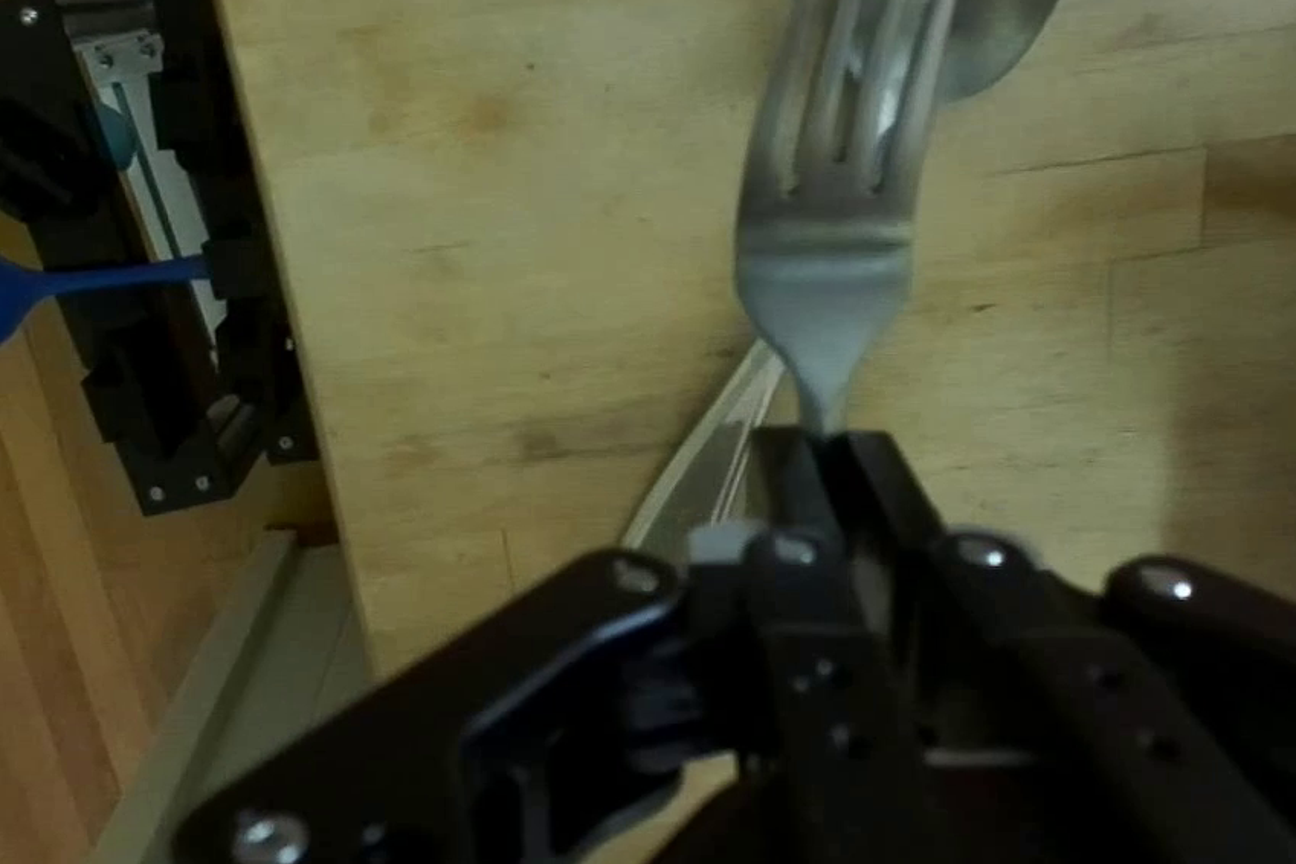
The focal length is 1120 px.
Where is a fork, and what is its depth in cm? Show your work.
Pixel: (825, 226)
Edges: (749, 146), (919, 174)
Size in pixels = sqrt((919 - 749)^2 + (174 - 146)^2) = 172 px
Real size: about 2.5 cm
Distance = focal length * real size / size in pixels = 1120 * 2.5 / 172 = 16.3 cm
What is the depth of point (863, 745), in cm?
8.9
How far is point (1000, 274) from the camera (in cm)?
25.4
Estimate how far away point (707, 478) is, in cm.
26.5
